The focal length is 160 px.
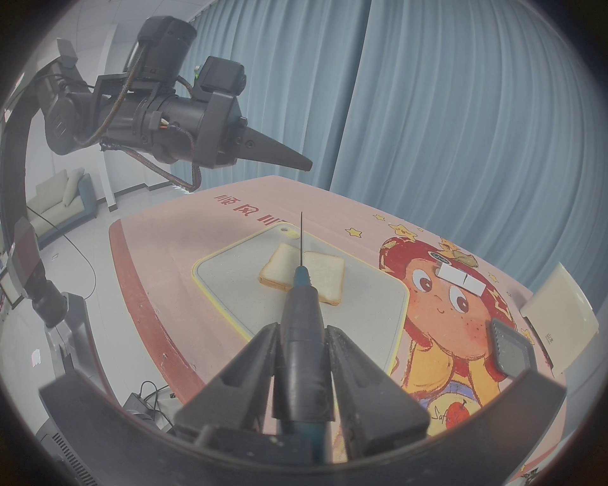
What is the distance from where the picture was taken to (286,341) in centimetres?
7.2

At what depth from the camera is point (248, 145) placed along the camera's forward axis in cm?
12.7

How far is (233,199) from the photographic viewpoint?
395mm

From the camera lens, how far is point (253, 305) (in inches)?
6.62

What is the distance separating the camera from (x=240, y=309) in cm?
16.1

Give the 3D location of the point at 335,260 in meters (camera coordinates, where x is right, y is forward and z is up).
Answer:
(0.046, 0.237, -0.026)

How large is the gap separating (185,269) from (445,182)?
3.626ft

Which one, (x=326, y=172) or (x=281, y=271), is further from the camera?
(x=326, y=172)

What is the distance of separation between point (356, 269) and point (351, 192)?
2.869ft

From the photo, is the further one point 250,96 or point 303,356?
point 250,96

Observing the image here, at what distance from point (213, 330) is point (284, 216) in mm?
265

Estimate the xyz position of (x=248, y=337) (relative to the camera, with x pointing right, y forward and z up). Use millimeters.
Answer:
(-52, 139, -89)

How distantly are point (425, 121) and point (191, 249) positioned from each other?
108.9 cm

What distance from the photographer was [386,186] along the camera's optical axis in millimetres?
912

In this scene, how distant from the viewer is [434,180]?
71.8 centimetres

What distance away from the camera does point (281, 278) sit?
0.200m

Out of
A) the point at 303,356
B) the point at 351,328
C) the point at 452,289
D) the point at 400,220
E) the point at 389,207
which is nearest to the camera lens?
the point at 303,356

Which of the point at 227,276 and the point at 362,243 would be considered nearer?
the point at 227,276

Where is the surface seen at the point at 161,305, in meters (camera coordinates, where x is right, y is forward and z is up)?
(-0.158, 0.141, -0.070)

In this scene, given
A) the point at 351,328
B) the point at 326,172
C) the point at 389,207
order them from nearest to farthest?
the point at 351,328, the point at 389,207, the point at 326,172

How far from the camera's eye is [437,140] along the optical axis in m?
0.623

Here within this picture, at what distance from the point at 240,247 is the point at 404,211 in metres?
0.967

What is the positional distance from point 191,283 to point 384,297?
25.0 cm
